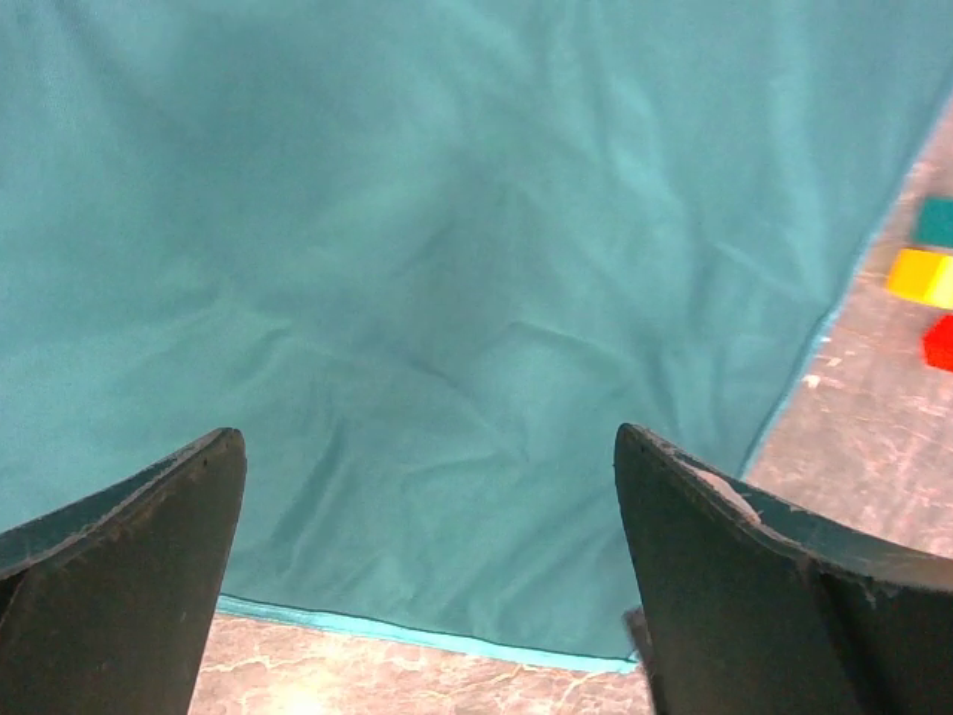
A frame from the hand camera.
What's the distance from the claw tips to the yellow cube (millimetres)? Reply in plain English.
351 millimetres in a straight line.
